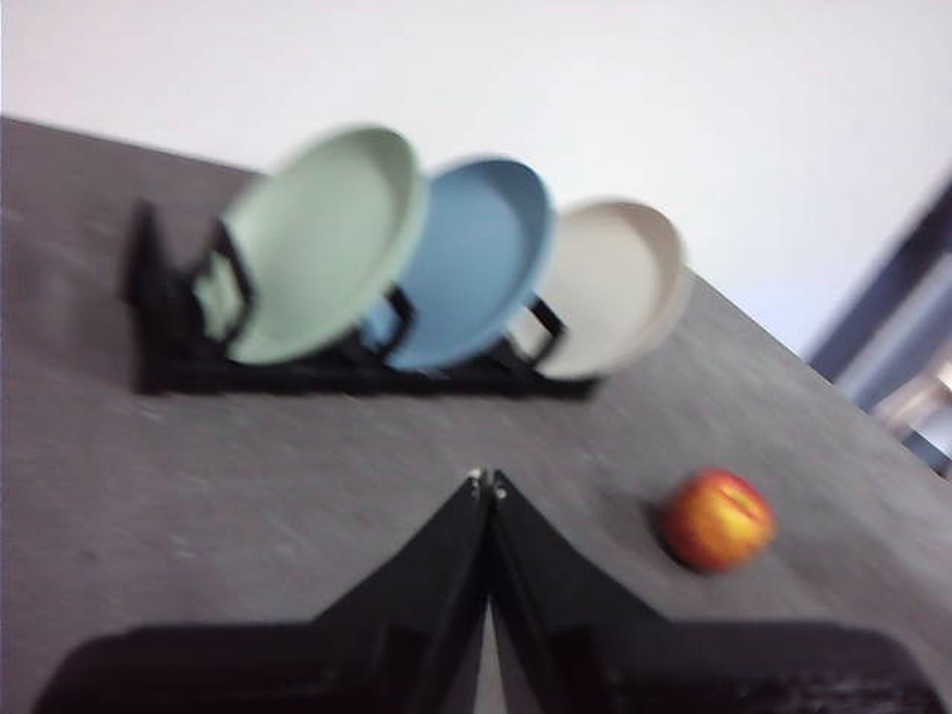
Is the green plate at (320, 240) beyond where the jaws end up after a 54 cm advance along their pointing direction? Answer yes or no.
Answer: no
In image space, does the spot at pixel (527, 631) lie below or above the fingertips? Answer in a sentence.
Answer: In the image, the spot at pixel (527, 631) is below the fingertips.
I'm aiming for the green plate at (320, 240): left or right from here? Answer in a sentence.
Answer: The lateral correction needed for the green plate at (320, 240) is to the left.
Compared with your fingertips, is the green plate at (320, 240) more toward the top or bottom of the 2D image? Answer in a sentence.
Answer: The green plate at (320, 240) is nearer the top of the 2D image than the fingertips.
